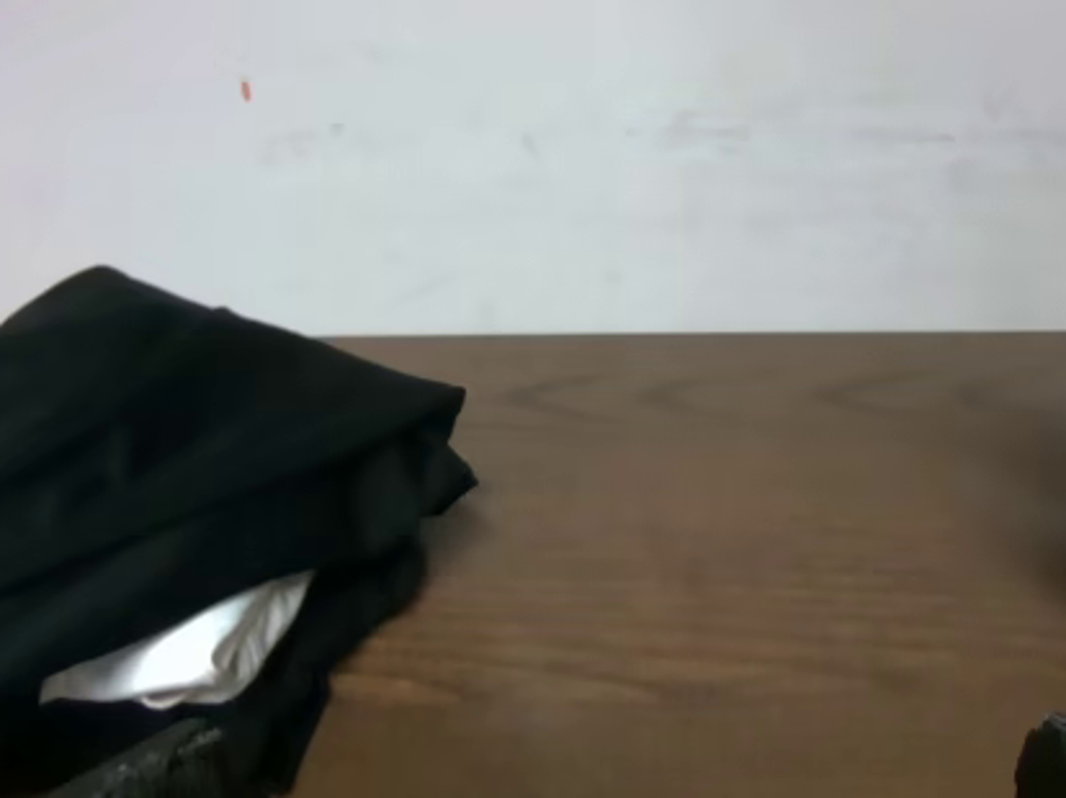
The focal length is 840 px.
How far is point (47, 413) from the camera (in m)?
0.278
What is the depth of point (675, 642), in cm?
34.4
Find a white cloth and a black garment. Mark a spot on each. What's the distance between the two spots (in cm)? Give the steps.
White cloth: pixel (194, 665), depth ≈ 24.2 cm
Black garment: pixel (86, 467), depth ≈ 27.3 cm
Gap across the image ≈ 7.8 cm
Depth gap = 27.3 − 24.2 = 3.1 cm
Straight-line distance = √(gap across the image² + depth gap²) = √(7.8² + 3.1²) = 8.4 cm
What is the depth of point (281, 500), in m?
0.289
